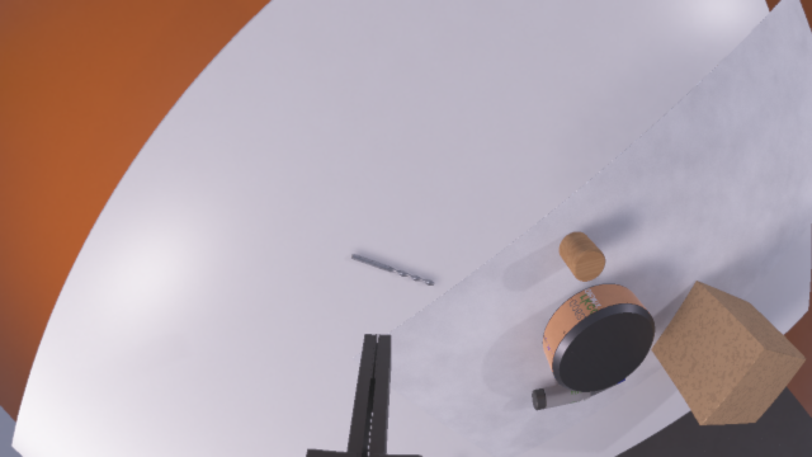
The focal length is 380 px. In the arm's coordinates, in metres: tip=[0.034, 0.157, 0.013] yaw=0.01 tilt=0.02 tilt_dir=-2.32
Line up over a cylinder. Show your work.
Cylinder: pixel (581, 257)
Spot straight below the gripper: (391, 248)
Gap right in the image ≈ 0.115 m
Gap up in the image ≈ 0.012 m (measured parallel to the ground, though from here the point appears below the landing spot)
Image right, in the arm's axes = (cos(yaw), sin(yaw)) = (cos(0.01), sin(0.01)) = (1.000, 0.010)
Image up, in the arm's axes = (-sin(yaw), cos(yaw)) = (-0.010, 1.000)
Move = gap right × image right + gap up × image up = 0.115 × (1.000, 0.010) + 0.012 × (-0.010, 1.000) = (0.115, 0.013) m
Goal = tip + move = (0.034, 0.157) + (0.115, 0.013) = (0.149, 0.170) m
Distance to move = √(0.115² + 0.013²) = 0.116 m
Lined up before moving (within 0.02 m)? 0.116 ≥ 0.02, so no
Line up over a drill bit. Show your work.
Drill bit: pixel (390, 269)
Spot straight below the gripper: (391, 248)
Gap right in the image ≈ -0.001 m
Gap up in the image ≈ -0.014 m
Image right, in the arm's axes = (cos(yaw), sin(yaw)) = (cos(0.01), sin(0.01)) = (1.000, 0.010)
Image up, in the arm's axes = (-sin(yaw), cos(yaw)) = (-0.010, 1.000)
Move = gap right × image right + gap up × image up = -0.001 × (1.000, 0.010) + (-0.014) × (-0.010, 1.000) = (-0.001, -0.014) m
Goal = tip + move = (0.034, 0.157) + (-0.001, -0.014) = (0.033, 0.143) m
Distance to move = √((-0.001)² + (-0.014)²) = 0.014 m
Lined up before moving (within 0.02 m)? 0.014 < 0.02, so yes
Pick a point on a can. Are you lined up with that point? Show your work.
Can: pixel (598, 338)
Spot straight below the gripper: (391, 248)
Gap right in the image ≈ 0.143 m
Gap up in the image ≈ -0.047 m
Image right, in the arm's axes = (cos(yaw), sin(yaw)) = (cos(0.01), sin(0.01)) = (1.000, 0.010)
Image up, in the arm's axes = (-sin(yaw), cos(yaw)) = (-0.010, 1.000)
Move = gap right × image right + gap up × image up = 0.143 × (1.000, 0.010) + (-0.047) × (-0.010, 1.000) = (0.143, -0.046) m
Goal = tip + move = (0.034, 0.157) + (0.143, -0.046) = (0.177, 0.111) m
Distance to move = √(0.143² + (-0.046)²) = 0.150 m
Lined up (within 0.02 m)? 0.150 ≥ 0.02, so no
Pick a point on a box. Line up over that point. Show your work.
Box: pixel (725, 357)
Spot straight below the gripper: (391, 248)
Gap right in the image ≈ 0.246 m
Gap up in the image ≈ -0.050 m
Image right, in the arm's axes = (cos(yaw), sin(yaw)) = (cos(0.01), sin(0.01)) = (1.000, 0.010)
Image up, in the arm's axes = (-sin(yaw), cos(yaw)) = (-0.010, 1.000)
Move = gap right × image right + gap up × image up = 0.246 × (1.000, 0.010) + (-0.050) × (-0.010, 1.000) = (0.246, -0.048) m
Goal = tip + move = (0.034, 0.157) + (0.246, -0.048) = (0.280, 0.109) m
Distance to move = √(0.246² + (-0.048)²) = 0.251 m
Lined up before moving (within 0.02 m)? 0.251 ≥ 0.02, so no
